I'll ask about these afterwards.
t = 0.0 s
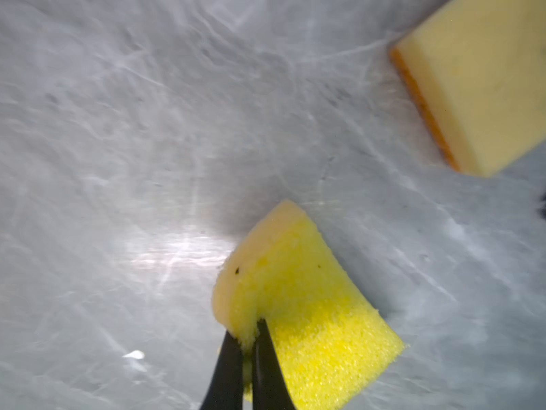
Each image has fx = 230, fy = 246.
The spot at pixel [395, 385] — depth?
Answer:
The spot at pixel [395, 385] sits about 17.4 centimeters away.
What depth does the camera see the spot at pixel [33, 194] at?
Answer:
Maybe 11.8 centimeters.
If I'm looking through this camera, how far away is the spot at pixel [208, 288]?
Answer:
Roughly 14.3 centimeters.
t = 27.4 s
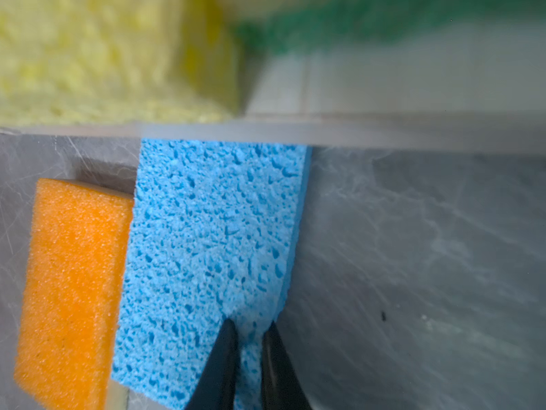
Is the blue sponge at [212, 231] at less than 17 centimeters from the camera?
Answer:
Yes.
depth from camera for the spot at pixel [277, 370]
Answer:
6.8 centimeters from the camera.
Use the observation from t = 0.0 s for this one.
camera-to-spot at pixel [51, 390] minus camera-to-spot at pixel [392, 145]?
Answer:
About 2.7 centimeters.
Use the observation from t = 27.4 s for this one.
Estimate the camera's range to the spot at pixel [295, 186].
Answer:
About 8.4 centimeters.
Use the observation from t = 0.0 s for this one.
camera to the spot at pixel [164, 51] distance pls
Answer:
It's about 10.6 centimeters away.
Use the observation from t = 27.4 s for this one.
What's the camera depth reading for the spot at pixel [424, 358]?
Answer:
Roughly 8.8 centimeters from the viewpoint.
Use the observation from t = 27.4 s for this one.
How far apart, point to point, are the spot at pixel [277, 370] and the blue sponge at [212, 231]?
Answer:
Somewhere around 4.9 centimeters.
